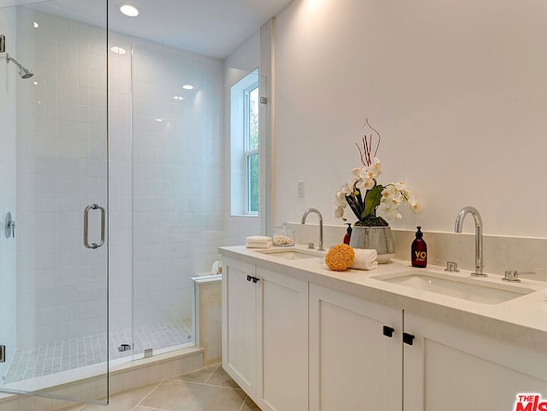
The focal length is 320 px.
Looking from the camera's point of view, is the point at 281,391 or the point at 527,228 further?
the point at 281,391

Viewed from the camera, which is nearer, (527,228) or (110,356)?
(527,228)

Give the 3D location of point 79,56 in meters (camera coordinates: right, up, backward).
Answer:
(-1.36, 1.04, -2.25)

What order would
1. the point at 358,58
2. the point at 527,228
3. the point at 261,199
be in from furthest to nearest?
the point at 261,199
the point at 358,58
the point at 527,228

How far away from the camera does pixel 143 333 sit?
91.8 inches

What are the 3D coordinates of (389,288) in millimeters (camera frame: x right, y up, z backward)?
(349, -250, -983)

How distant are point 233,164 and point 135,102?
89 centimetres

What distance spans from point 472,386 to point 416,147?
1.00 meters

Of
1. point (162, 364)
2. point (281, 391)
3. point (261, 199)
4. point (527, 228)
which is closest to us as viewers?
point (527, 228)

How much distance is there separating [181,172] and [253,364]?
153 centimetres

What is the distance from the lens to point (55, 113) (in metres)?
2.02

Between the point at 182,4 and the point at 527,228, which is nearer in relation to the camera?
the point at 527,228

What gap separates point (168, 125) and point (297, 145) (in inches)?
40.9

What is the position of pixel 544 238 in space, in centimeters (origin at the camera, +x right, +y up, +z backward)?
(89, -11, -109)

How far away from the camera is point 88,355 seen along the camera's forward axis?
2.01 meters

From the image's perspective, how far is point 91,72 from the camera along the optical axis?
7.22 feet

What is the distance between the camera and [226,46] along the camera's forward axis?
2.95 metres

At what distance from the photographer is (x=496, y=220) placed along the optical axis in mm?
1208

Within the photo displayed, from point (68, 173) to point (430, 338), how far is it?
2.25 meters

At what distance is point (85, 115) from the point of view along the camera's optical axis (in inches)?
81.8

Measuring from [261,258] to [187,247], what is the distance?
1145 millimetres

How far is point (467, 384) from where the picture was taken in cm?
79

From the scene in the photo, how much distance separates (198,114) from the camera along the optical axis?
2597mm
